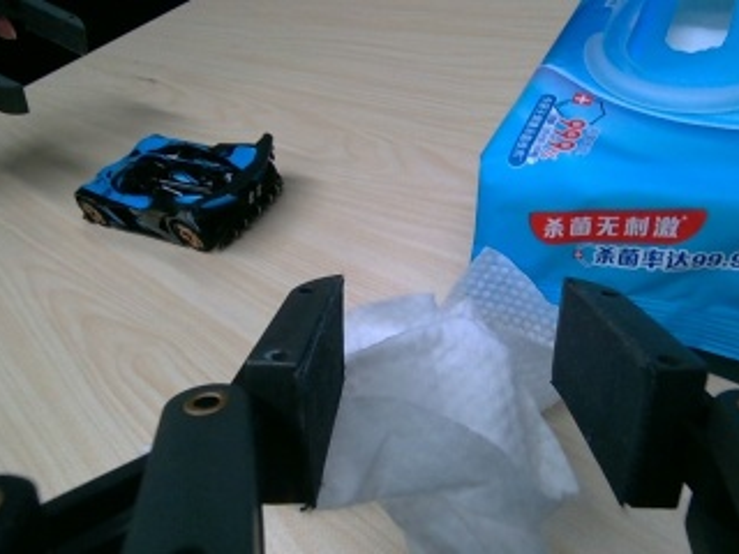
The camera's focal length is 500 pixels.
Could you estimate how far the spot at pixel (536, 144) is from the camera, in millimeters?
That's 164 mm.
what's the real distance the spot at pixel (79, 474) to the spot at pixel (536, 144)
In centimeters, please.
Somewhere around 21.0 cm.
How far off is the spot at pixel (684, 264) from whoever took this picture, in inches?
Close to 5.5 in.
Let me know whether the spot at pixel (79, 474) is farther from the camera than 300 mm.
no
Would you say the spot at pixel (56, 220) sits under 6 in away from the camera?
no
